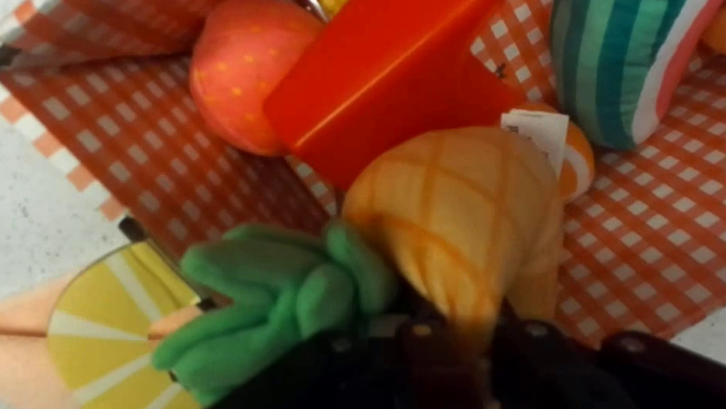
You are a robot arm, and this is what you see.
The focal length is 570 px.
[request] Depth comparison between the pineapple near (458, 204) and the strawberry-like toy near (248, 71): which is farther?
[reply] the strawberry-like toy
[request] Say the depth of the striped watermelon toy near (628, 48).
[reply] 188 mm
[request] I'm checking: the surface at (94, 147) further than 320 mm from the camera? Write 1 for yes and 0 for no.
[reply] 0
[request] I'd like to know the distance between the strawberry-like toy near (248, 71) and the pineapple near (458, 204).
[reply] 81 mm
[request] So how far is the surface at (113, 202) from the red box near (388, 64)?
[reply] 81 mm
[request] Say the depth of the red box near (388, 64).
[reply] 159 mm
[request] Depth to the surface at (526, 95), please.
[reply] 249 mm
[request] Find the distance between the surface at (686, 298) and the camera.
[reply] 177 mm
